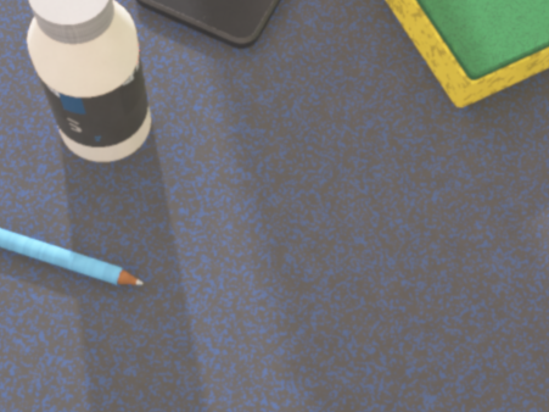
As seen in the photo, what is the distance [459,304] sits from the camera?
0.395 metres

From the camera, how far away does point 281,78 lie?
0.436 meters

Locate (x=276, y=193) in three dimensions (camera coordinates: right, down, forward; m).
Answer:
(0.001, -0.006, 0.412)

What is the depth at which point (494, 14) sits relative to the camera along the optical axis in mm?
418

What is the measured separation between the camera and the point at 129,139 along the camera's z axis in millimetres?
404

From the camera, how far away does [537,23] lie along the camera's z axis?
1.368 ft

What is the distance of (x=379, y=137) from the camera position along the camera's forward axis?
1.398 ft

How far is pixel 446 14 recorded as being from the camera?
416mm

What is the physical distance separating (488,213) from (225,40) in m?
0.155

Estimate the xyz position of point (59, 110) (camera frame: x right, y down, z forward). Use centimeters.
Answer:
(-9.2, -4.1, 37.7)

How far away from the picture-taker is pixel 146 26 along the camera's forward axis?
444 mm
